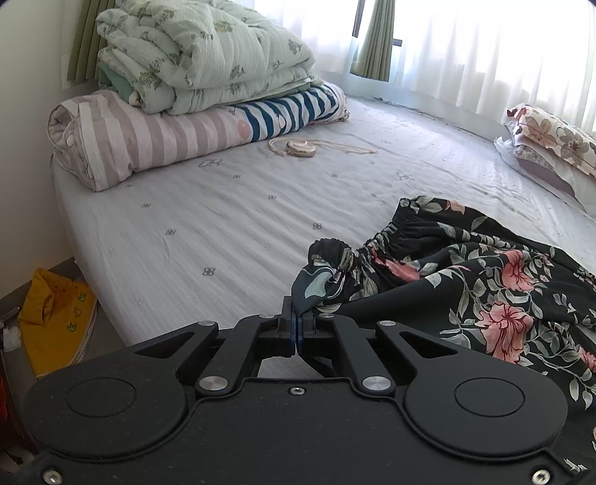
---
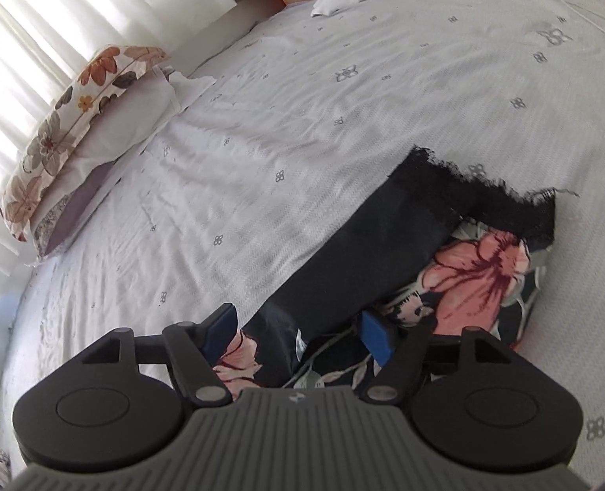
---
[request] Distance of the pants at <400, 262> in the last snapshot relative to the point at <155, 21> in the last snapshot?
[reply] 1345 millimetres
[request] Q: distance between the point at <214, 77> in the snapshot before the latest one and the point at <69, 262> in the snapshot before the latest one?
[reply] 852 millimetres
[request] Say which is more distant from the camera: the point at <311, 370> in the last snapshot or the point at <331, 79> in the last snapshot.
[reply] The point at <331, 79> in the last snapshot
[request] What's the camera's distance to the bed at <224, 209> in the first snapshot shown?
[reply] 364 millimetres
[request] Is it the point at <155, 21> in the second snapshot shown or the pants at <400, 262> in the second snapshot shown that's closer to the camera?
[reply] The pants at <400, 262> in the second snapshot shown
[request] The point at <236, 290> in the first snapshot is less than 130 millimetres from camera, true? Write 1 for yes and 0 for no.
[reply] 0
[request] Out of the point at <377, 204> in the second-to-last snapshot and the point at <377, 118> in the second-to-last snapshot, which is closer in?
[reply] The point at <377, 204> in the second-to-last snapshot
